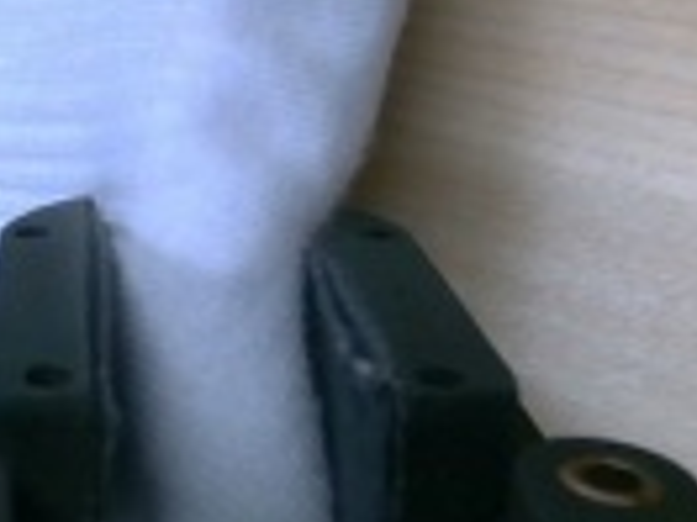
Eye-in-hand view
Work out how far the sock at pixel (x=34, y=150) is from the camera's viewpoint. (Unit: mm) 110
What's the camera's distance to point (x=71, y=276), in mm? 86
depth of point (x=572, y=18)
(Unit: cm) 12.5
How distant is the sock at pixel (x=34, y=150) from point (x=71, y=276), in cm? 2.9
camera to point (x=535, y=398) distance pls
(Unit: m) 0.114
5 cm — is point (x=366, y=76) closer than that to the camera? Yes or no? No.
